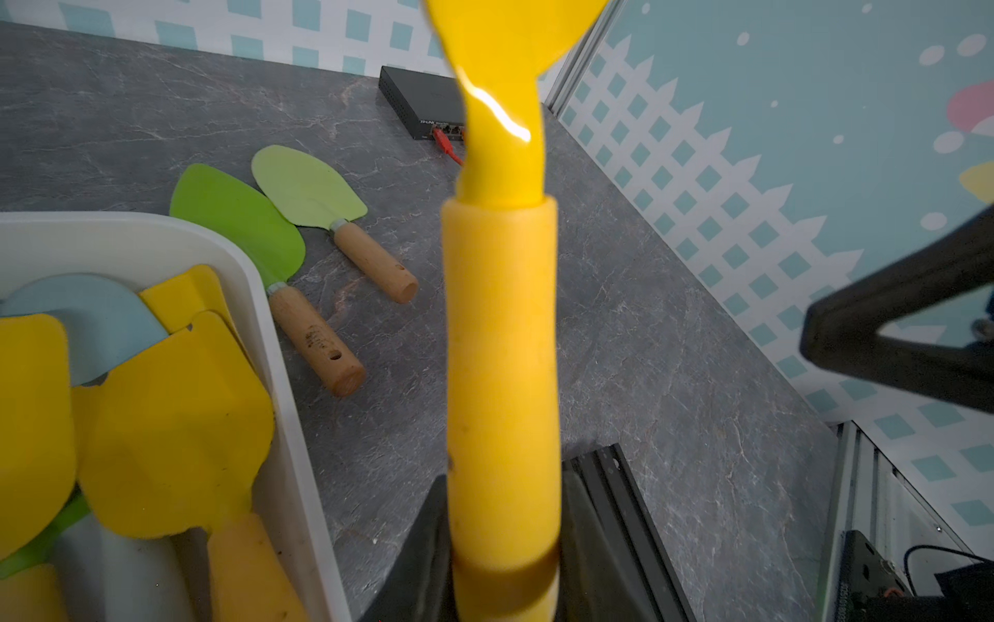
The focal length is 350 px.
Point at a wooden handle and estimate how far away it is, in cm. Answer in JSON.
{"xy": [336, 366], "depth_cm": 20.0}
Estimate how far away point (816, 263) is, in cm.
51.6
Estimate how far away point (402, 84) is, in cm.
43.4
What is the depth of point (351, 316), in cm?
26.1
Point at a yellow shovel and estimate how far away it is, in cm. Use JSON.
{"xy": [488, 279], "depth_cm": 4.8}
